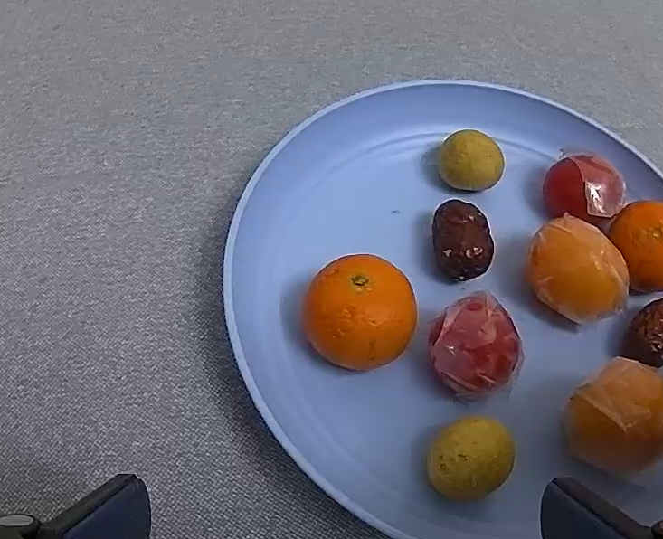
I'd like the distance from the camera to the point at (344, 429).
About 8 inches.
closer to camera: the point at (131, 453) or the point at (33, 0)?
The point at (131, 453) is closest.
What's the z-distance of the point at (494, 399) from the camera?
Close to 9 inches.
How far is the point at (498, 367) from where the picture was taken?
Roughly 8 inches.
